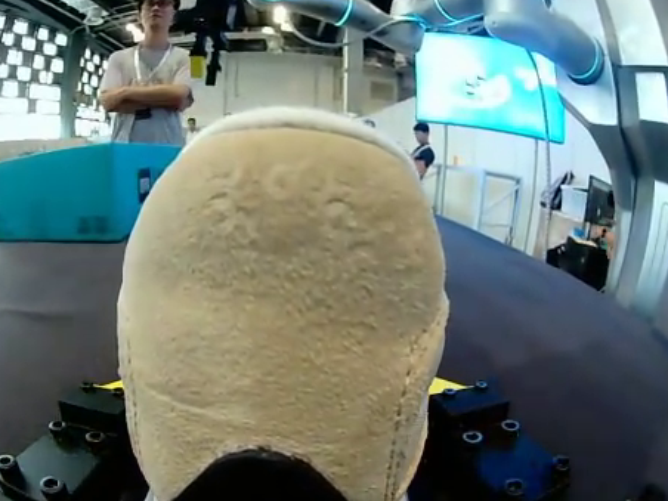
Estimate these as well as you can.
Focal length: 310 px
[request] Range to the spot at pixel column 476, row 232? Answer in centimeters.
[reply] about 59.6 cm
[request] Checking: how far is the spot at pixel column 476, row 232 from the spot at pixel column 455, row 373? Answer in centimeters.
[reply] about 48.9 cm
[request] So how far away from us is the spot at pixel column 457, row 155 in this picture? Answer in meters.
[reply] about 3.377 m
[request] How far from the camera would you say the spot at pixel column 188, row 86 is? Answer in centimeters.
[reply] about 105.3 cm
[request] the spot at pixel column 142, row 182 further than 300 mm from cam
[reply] yep
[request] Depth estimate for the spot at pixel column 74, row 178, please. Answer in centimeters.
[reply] about 31.0 cm
